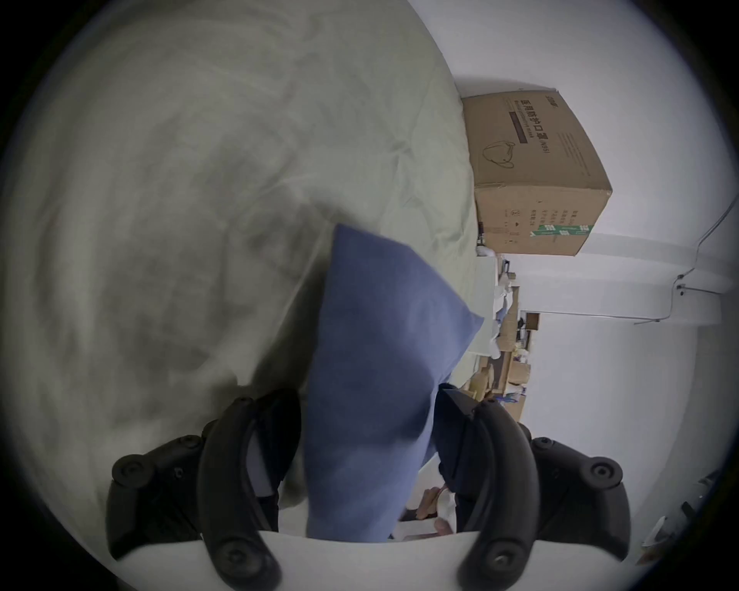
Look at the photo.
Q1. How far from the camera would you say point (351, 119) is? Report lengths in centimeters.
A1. Around 11 centimeters.

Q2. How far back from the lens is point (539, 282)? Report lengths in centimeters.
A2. Point (539, 282) sits about 228 centimeters away.

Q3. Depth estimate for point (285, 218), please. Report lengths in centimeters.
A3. It's about 8 centimeters away.

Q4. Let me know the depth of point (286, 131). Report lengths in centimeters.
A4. 8 centimeters, roughly.

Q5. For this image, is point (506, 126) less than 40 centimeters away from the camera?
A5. nope

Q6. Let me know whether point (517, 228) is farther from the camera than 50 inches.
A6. nope

